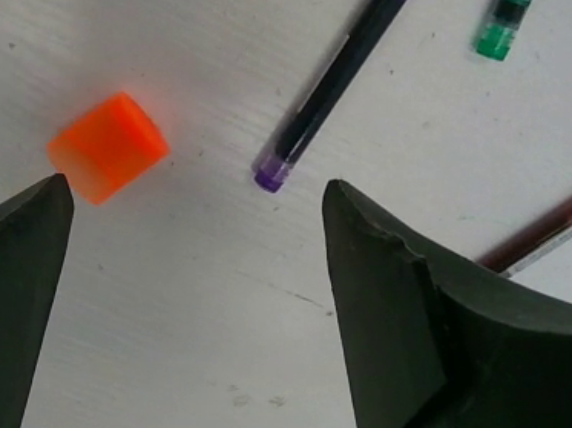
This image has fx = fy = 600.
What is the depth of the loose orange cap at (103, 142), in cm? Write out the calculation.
Physical size ≈ 2.7 cm
Endpoints: (82, 115), (132, 181)
Size in the image = √((132 - 82)² + (181 - 115)²) = 83 px
Distance = focal length × physical size / size in the image = 600 × 2.7 / 83 = 19.5 cm
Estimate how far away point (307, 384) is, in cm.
24.9
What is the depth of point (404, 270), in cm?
8.9
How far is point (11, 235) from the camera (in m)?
0.109
